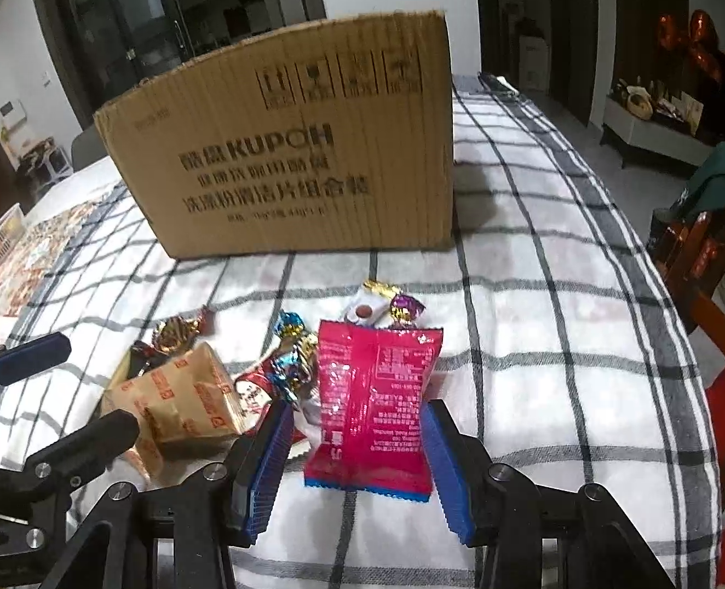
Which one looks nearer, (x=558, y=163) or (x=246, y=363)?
(x=246, y=363)

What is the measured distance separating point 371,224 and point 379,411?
0.123 metres

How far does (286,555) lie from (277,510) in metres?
0.023

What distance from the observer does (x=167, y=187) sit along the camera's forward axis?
0.656 feet

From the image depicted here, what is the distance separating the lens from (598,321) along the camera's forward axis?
0.555 feet

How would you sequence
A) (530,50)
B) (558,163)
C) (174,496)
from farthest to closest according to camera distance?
(530,50) > (558,163) > (174,496)

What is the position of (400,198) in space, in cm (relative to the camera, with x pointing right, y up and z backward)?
(2.2, 5.7, -19.3)

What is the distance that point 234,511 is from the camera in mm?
61

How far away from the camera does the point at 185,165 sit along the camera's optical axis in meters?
0.186

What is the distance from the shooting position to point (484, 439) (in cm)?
13.9

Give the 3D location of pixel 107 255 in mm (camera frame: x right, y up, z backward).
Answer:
(-299, 52, -312)

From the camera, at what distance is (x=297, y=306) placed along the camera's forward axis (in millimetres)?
212

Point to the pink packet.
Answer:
(380,400)

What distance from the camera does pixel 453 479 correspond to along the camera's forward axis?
2.77 inches

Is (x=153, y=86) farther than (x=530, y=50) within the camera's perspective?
No

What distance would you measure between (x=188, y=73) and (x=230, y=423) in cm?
19.0

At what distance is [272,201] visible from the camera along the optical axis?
0.672ft

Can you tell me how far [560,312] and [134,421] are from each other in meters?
0.226
